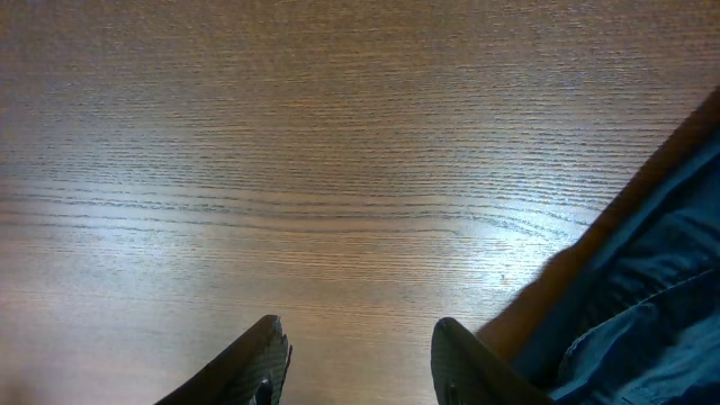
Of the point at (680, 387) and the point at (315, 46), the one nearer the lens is the point at (315, 46).
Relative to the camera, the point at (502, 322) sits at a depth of 25.4 cm.
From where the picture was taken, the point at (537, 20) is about 15.7 cm away.
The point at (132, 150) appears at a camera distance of 21.6 cm.
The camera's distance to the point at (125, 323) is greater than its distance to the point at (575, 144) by 12.4 cm.
